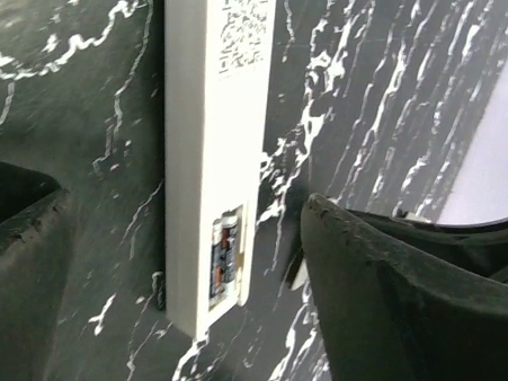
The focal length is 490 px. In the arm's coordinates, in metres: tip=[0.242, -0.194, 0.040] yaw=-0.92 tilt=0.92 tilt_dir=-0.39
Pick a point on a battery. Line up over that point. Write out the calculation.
Battery: at (229, 223)
Going straight down, the gripper lands at: (124, 173)
Offset right in the picture ≈ 0.036 m
Offset up in the picture ≈ -0.031 m
Picture right, in the arm's axes = (cos(yaw), sin(yaw)) = (cos(-0.92), sin(-0.92)) = (0.606, -0.796)
Picture up, in the arm's axes = (-sin(yaw), cos(yaw)) = (0.796, 0.606)
Move = offset right × picture right + offset up × picture up = 0.036 × (0.606, -0.796) + (-0.031) × (0.796, 0.606) = (-0.003, -0.047) m
Goal = tip + move = (0.242, -0.194) + (-0.003, -0.047) = (0.239, -0.241) m
Distance to move = √((-0.003)² + (-0.047)²) = 0.047 m
Lined up to begin with (within 0.02 m)? 0.047 ≥ 0.02, so no
